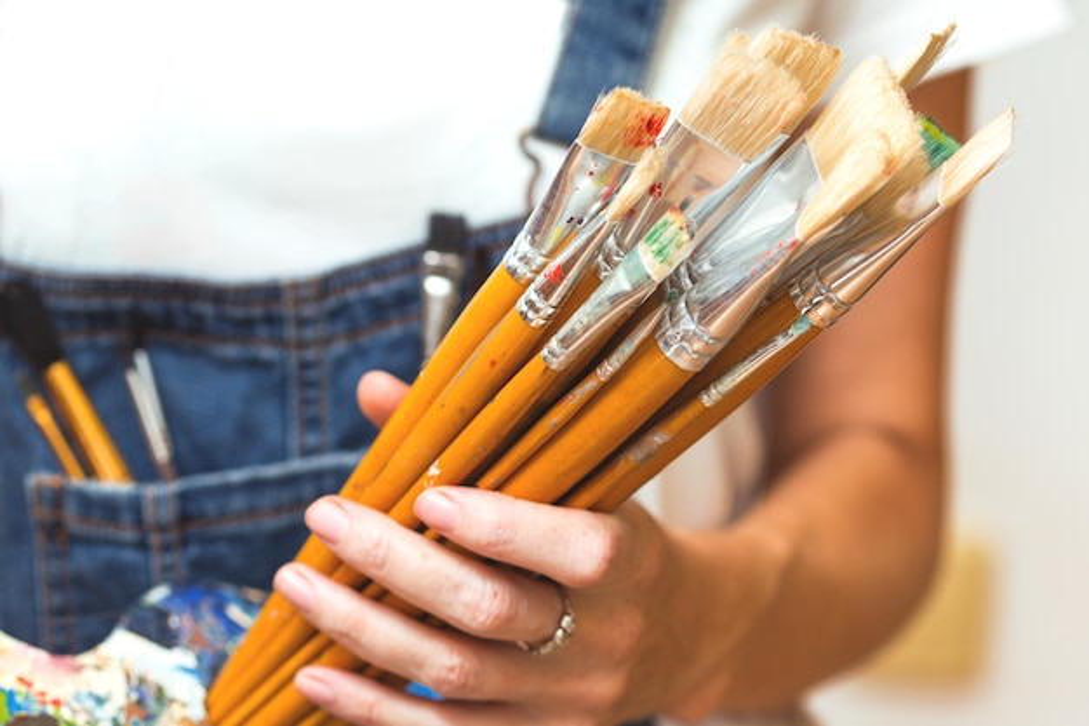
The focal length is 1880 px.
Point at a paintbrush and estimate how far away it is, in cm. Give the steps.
Location: (681, 169)
Endpoints: (284, 697), (774, 65)
Span in pixels = sqrt((774 - 284)**2 + (697 - 65)**2) = 800 px
True span ~ 18.3 cm
Depth = focal length * true span / span in pixels = 1880 * 18.3 / 800 = 43.0 cm
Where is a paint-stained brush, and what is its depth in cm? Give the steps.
Location: (736, 272)
Endpoints: (531, 498), (900, 91)
Span in pixels = sqrt((900 - 531)**2 + (498 - 91)**2) = 549 px
True span ~ 12.8 cm
Depth = focal length * true span / span in pixels = 1880 * 12.8 / 549 = 43.8 cm
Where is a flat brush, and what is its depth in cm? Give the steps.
Location: (468, 329)
Endpoints: (213, 716), (641, 100)
Span in pixels = sqrt((641 - 213)**2 + (716 - 100)**2) = 750 px
True span ~ 18.4 cm
Depth = focal length * true span / span in pixels = 1880 * 18.4 / 750 = 46.1 cm
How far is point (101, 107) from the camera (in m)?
0.597
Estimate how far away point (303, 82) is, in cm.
60.5
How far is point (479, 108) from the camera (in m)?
0.620
